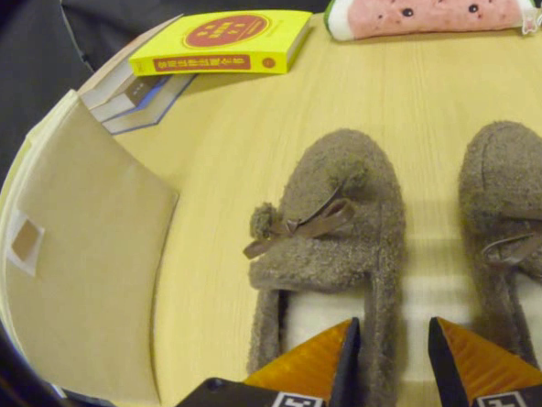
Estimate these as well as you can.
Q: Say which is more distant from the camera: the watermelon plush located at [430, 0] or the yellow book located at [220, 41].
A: The yellow book.
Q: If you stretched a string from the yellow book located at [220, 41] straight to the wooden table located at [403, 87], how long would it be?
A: Around 28.0 cm.
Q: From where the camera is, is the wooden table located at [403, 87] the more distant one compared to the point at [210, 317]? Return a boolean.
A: True
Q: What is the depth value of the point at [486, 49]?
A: Around 24.7 cm.
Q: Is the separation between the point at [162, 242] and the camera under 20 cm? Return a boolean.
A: False
